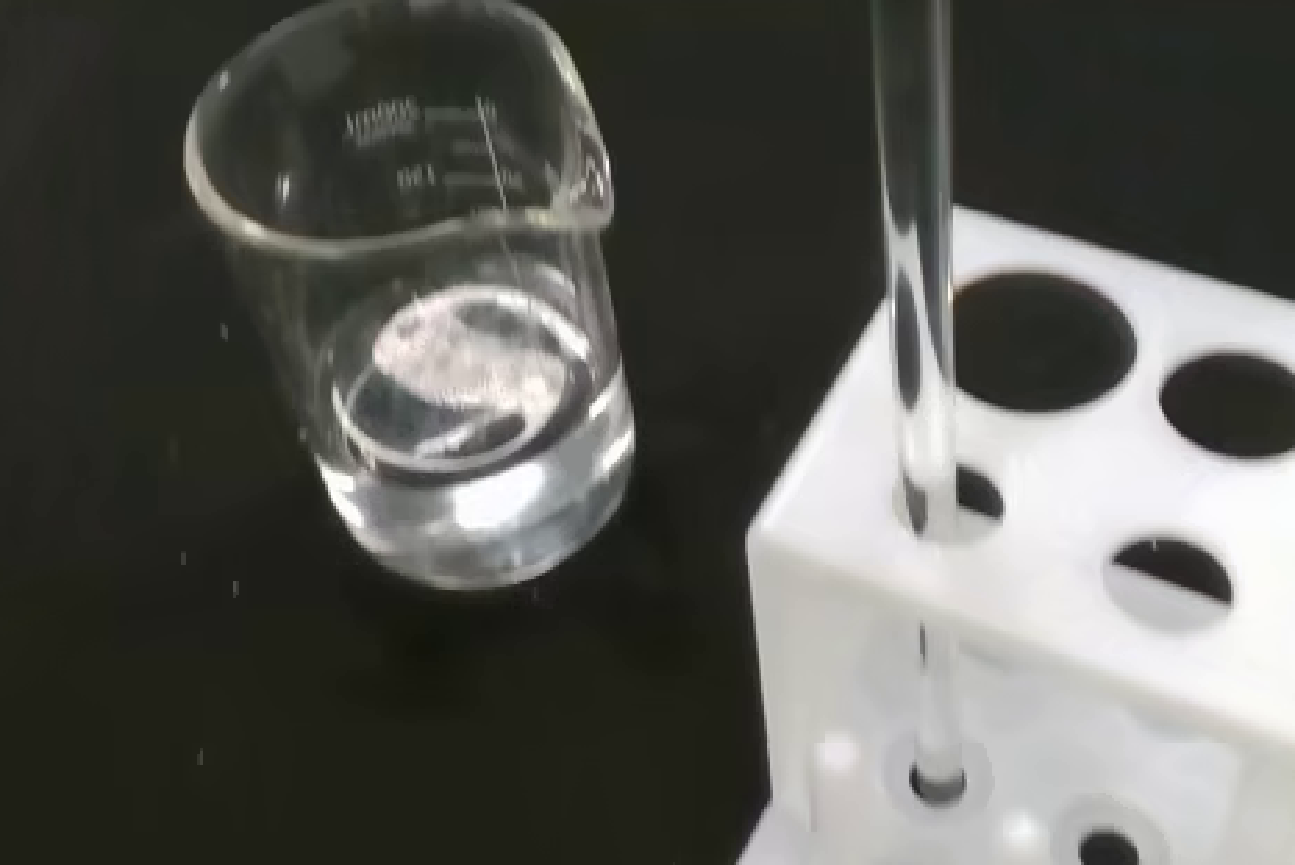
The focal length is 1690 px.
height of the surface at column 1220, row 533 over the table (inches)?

4

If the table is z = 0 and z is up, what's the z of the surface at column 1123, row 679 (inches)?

4

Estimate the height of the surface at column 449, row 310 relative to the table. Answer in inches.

3

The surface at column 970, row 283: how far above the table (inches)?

3

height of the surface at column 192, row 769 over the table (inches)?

0

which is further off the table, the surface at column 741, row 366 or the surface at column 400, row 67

surface at column 400, row 67

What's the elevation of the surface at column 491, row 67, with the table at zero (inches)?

3

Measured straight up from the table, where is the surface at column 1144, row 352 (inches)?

4

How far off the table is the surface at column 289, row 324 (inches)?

3

